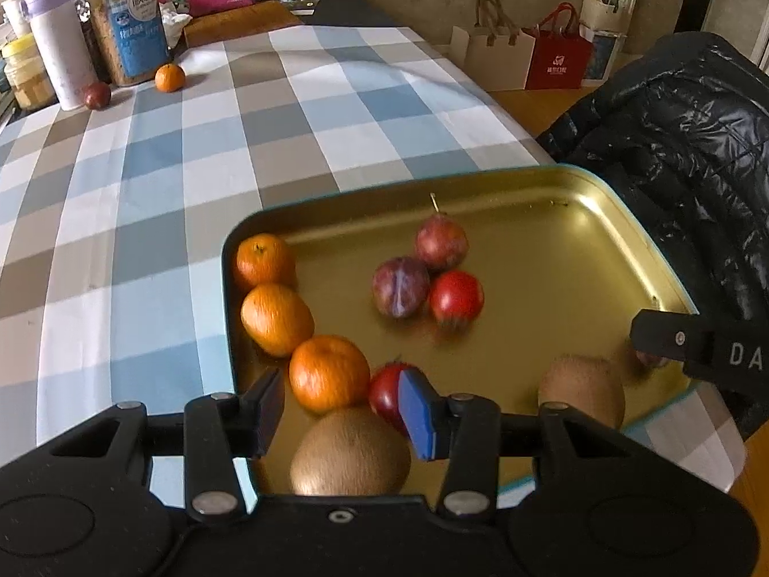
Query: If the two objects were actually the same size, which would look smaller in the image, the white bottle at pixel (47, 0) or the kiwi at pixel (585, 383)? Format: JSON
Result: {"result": "the white bottle"}
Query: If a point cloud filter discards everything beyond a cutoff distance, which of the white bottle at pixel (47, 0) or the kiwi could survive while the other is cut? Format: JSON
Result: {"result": "the kiwi"}
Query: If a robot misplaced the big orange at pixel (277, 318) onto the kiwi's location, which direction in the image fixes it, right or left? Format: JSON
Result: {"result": "left"}
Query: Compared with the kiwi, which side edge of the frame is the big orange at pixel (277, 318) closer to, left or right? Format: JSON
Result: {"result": "left"}
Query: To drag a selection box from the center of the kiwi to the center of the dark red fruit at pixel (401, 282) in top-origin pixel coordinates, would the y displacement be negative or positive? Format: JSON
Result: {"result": "negative"}
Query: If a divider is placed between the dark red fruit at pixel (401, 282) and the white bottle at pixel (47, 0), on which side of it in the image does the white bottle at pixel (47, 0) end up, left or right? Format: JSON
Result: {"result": "left"}
